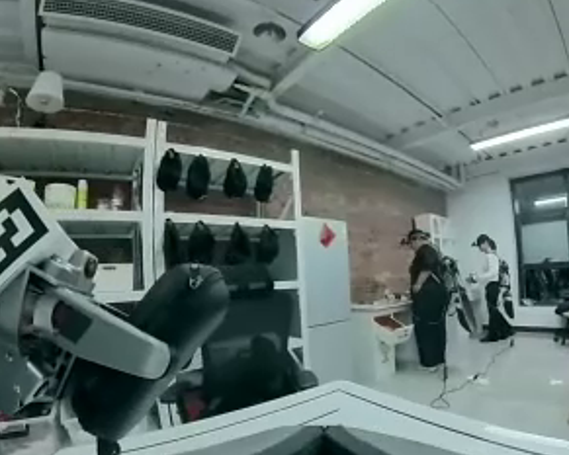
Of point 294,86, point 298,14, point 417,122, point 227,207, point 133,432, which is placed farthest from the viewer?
point 417,122

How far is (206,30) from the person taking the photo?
6.157 feet

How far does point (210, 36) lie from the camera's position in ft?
6.251

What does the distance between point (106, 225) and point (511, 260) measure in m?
5.208

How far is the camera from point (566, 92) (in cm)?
201.6

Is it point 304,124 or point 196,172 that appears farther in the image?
point 304,124

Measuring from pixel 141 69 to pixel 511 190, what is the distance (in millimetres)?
5163

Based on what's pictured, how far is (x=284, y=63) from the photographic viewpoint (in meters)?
2.535

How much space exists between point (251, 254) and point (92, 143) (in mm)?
1132

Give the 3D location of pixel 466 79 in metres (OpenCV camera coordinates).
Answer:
(1.713, -1.538, 2.481)

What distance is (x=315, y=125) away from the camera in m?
2.885

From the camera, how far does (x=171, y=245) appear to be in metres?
1.584

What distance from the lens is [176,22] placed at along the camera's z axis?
5.809ft

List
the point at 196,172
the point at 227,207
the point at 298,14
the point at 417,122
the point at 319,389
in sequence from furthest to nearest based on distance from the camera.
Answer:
the point at 417,122 > the point at 227,207 > the point at 298,14 > the point at 196,172 > the point at 319,389

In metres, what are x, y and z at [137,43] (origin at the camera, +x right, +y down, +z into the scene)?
(-0.993, -1.240, 1.807)

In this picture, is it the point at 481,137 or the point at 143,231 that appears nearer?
the point at 143,231

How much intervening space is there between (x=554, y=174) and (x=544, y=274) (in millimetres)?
1616

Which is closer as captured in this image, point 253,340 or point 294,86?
point 253,340

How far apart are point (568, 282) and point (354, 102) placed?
4045 mm

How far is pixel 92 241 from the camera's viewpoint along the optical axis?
1.969m

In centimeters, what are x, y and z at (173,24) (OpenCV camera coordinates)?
(-75.0, -133.8, 177.4)

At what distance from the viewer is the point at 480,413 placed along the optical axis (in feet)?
4.968

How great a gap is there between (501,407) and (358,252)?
2.218 m
